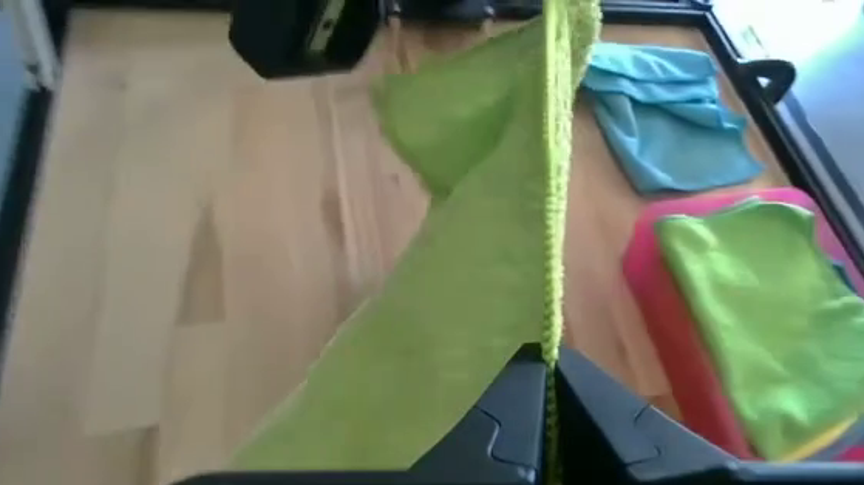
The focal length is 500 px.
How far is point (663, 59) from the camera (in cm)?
59.5
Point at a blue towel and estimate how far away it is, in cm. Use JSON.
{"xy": [673, 132], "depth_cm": 56.6}
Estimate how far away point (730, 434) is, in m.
0.368
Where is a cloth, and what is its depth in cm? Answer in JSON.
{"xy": [818, 356], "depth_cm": 38.5}
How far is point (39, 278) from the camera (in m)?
0.361
